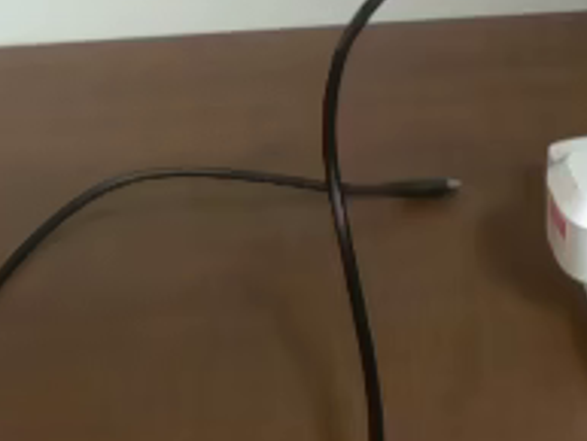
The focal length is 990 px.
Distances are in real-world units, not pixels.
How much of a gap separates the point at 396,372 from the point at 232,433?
0.203ft

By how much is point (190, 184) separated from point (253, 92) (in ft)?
0.311

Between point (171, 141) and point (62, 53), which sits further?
point (62, 53)

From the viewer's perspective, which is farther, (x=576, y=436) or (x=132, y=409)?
(x=132, y=409)

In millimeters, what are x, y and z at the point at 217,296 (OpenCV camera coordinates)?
(-29, 30, 402)

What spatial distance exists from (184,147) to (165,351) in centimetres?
15.4

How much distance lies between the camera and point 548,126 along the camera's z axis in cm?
49.8

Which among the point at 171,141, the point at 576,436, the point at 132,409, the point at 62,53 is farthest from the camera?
the point at 62,53

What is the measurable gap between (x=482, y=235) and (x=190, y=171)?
14.7 centimetres

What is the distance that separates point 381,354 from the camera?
1.198 ft

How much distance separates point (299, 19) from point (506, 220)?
0.802 feet

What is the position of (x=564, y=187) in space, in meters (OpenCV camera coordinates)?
(0.097, -0.012, 0.349)

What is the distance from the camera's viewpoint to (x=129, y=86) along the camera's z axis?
0.567m

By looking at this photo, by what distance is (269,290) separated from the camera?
401 millimetres

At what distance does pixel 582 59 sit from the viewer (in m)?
0.561

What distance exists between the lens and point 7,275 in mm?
423

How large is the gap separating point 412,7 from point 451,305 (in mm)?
287

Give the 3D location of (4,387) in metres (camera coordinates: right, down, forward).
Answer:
(-0.102, 0.059, 0.368)

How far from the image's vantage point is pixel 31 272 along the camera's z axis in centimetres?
42.6

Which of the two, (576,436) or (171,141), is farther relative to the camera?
(171,141)

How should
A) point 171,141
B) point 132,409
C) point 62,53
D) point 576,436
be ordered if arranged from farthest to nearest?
point 62,53, point 171,141, point 132,409, point 576,436

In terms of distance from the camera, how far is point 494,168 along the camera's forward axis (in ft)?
1.533

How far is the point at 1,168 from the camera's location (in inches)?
19.67
